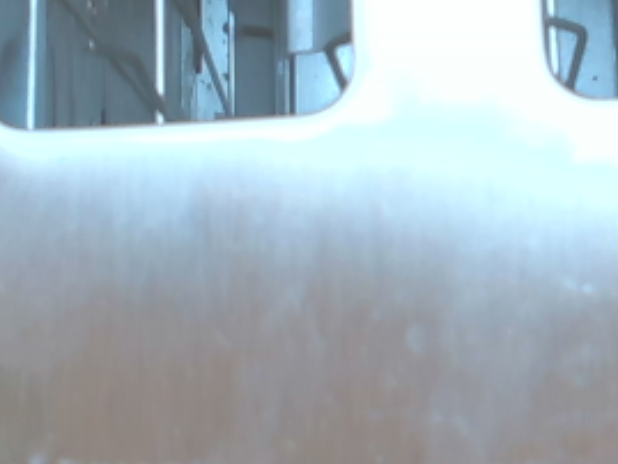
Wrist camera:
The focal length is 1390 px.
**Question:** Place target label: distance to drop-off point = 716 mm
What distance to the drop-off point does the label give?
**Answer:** The label gives a distance of 716 mm.

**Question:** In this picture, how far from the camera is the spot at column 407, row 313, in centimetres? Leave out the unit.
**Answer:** 11.8

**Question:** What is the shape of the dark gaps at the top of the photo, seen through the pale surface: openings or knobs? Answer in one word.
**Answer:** Openings

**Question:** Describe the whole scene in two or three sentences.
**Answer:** A blurry, brushed-looking surface fills most of the view, fading from bright white near the top to a dull brownish grey at the bottom. Two openings with rounded corners are partly visible at the top edge. Behind them are thin bars and bent wire-like parts in a bluish grey interior.

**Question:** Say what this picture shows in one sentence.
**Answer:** A close-up of a smooth, shiny, metallic-looking surface with rounded-corner openings along the top, through which thin rods or wires can be seen.

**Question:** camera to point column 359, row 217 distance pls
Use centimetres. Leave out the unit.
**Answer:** 12.0

